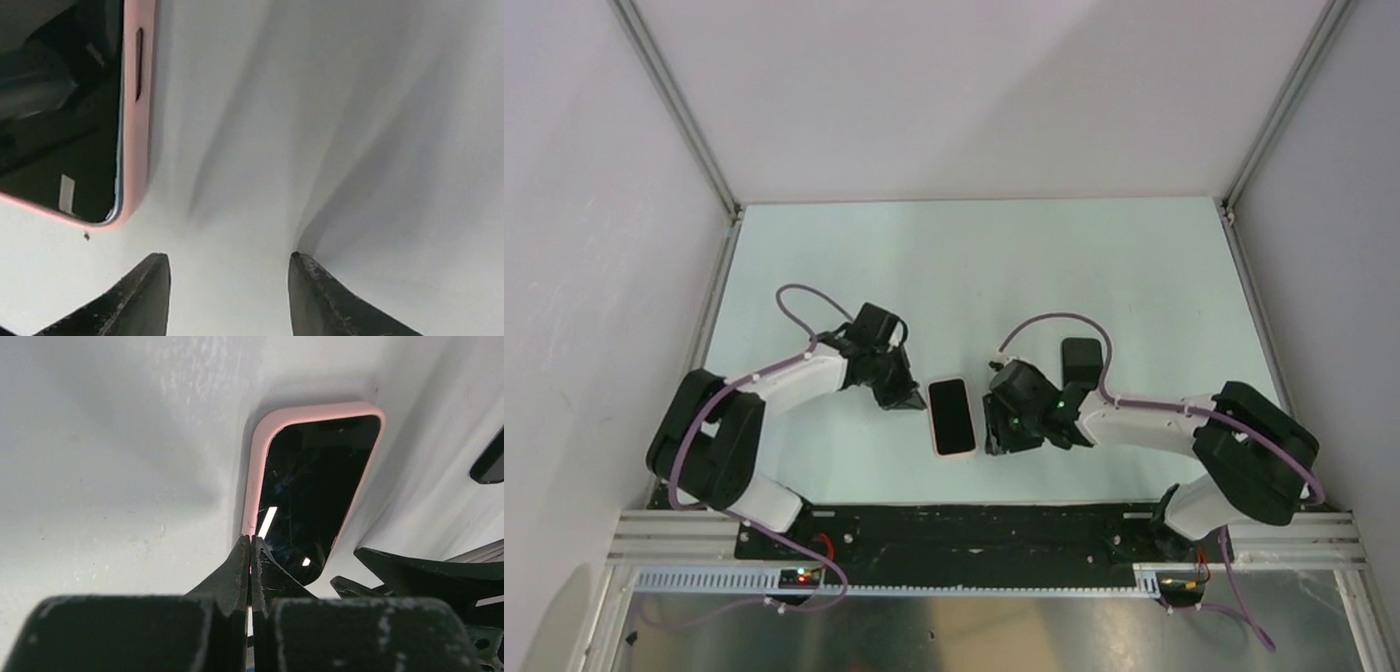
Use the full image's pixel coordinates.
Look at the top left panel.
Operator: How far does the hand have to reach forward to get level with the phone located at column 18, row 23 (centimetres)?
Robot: About 5 cm
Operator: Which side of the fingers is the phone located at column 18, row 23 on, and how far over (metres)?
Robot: Left: 0.06 m
